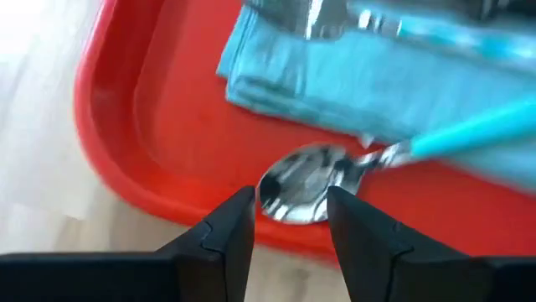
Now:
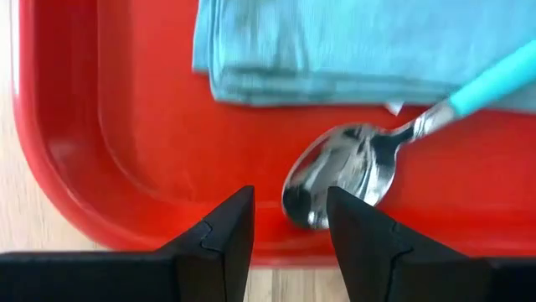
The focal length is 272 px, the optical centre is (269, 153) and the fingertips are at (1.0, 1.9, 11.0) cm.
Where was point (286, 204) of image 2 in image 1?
[261, 192]
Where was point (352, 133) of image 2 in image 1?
[325, 150]
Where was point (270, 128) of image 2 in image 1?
[264, 132]
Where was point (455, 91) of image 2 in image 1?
[417, 137]
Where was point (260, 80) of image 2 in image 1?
[265, 92]
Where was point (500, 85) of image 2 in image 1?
[453, 140]
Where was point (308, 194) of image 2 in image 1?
[279, 185]
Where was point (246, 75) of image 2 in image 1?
[256, 86]
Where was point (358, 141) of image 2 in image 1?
[328, 157]
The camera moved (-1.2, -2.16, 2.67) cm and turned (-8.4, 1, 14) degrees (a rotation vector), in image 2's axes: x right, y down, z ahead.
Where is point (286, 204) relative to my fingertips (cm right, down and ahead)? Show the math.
Match in image 1: (261, 192)
Lens distortion: small
Without the rotation = (261, 192) rotated by (8.4, -1, -14) degrees = (261, 154)
Parallax in y = 154 - 204 = -50 px
Pixels from centre = 154 - 153 = 1 px
Depth = (focal length * move down - pixels from centre * move ahead) / parallax = (272 * (-2.16) - 1 * 2.67) / (-50) = (-587.52 - 2.67) / (-50) = -590.19 / (-50) = 11.8 cm
Right of the camera = (x - centre x) * depth / focal length = (286 - 269) * 11.8 / 272 = 0.7 cm
Down from the camera = (y - centre y) * depth / focal length = (204 - 153) * 11.8 / 272 = 2.2 cm
Offset = (right, down, depth) - fingertips = (0.7, 2.2, 11.8) - (1.0, 1.9, 11.0) = (-0.3, 0.3, 0.8) cm
Between the fingers? maybe
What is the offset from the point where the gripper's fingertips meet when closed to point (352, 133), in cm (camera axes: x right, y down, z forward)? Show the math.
Match in image 1: (325, 150)
Lens distortion: small
Without the rotation = (325, 150) rotated by (8.4, -1, -14) degrees = (314, 97)
Parallax in x = 314 - 352 = -38 px
Pixels from centre = 314 - 269 = 45 px
Depth = (focal length * move right - pixels from centre * move ahead) / parallax = (272 * (-1.2) - 45 * 2.67) / (-38) = (-326.4 - 120.15) / (-38) = -446.55 / (-38) = 11.8 cm
Right of the camera = (x - centre x) * depth / focal length = (352 - 269) * 11.8 / 272 = 3.6 cm
Down from the camera = (y - centre y) * depth / focal length = (133 - 153) * 11.8 / 272 = -0.9 cm
Offset = (right, down, depth) - fingertips = (3.6, -0.9, 11.8) - (1.0, 1.9, 11.0) = (2.6, -2.8, 0.8) cm
Between the fingers? no
